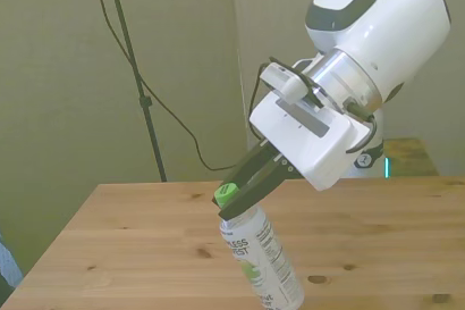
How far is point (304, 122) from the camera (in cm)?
50.3
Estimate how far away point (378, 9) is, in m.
0.49
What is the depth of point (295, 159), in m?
0.47
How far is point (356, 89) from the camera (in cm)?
47.9
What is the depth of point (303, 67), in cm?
54.5
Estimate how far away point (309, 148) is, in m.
0.46
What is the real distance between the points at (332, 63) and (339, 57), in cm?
0.9
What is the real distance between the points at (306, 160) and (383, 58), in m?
0.14
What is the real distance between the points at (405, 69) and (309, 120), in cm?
12.0
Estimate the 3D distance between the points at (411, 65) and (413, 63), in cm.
0.3
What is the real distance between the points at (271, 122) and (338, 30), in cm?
13.1
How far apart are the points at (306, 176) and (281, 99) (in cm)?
16.8
